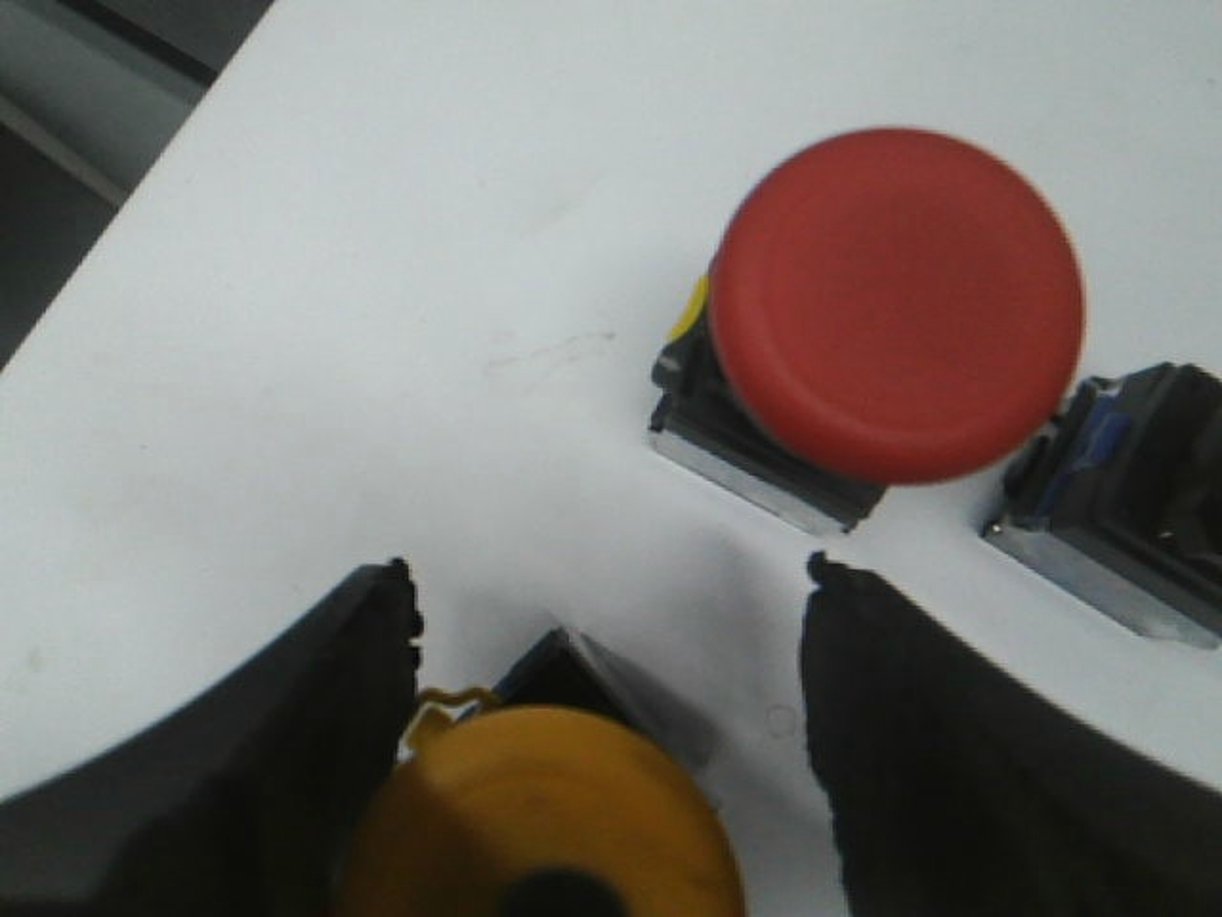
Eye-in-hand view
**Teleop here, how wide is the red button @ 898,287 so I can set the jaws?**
38mm

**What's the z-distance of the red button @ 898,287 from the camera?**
96mm

